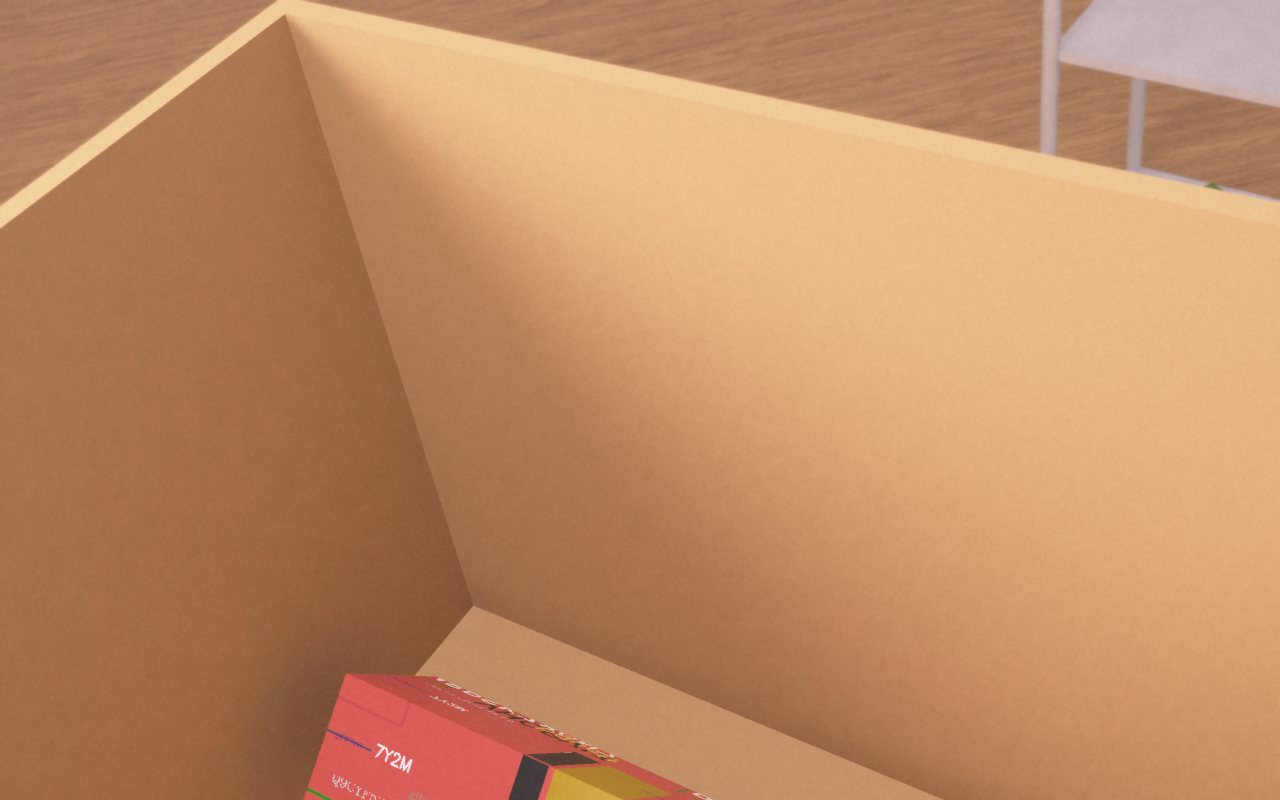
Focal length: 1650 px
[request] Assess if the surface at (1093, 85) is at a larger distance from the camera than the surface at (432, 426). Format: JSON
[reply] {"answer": true}
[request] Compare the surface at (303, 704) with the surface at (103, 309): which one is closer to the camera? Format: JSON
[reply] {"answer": "surface at (103, 309)"}
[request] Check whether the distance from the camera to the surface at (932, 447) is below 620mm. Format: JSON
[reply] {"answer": true}
